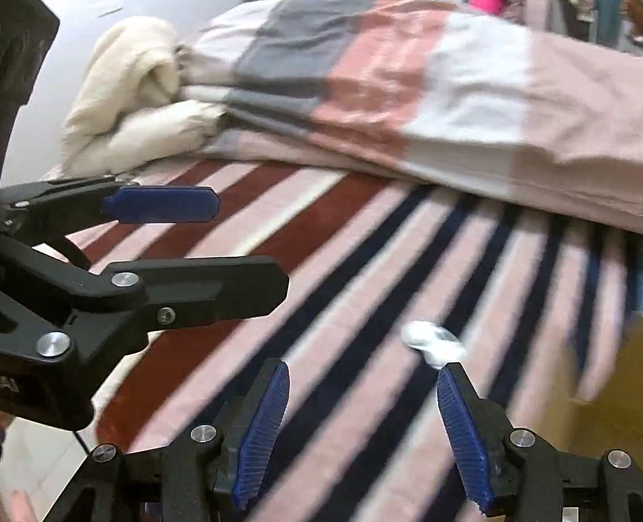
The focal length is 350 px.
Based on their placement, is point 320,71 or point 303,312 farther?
point 320,71

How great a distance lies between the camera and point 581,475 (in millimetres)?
54

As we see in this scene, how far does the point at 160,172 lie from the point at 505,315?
0.65 metres

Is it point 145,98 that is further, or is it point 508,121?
point 145,98

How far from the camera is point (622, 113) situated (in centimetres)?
30.5

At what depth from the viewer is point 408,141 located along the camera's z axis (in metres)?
0.47

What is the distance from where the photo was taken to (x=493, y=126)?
40.1cm

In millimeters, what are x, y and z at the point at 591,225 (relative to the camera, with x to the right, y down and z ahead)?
(408, -62, 417)

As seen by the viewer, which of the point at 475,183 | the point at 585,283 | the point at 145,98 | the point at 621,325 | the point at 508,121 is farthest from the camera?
the point at 145,98

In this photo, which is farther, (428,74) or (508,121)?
(428,74)

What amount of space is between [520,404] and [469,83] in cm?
41.7

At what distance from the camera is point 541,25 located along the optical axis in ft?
5.15

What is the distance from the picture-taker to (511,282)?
363 mm

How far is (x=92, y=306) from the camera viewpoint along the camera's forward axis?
80 millimetres

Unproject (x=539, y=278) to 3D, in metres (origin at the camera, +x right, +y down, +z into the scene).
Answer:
(0.260, 0.018, 0.361)

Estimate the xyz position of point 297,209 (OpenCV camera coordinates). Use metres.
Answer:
(-0.034, -0.072, 0.494)

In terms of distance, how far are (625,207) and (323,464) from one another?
45.9 cm

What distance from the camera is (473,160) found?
0.43 metres

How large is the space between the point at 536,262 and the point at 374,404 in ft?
0.90

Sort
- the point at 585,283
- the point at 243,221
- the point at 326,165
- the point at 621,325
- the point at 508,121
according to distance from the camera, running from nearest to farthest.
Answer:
the point at 621,325 < the point at 585,283 < the point at 508,121 < the point at 243,221 < the point at 326,165

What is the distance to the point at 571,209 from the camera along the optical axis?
0.37m

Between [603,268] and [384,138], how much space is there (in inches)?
14.35
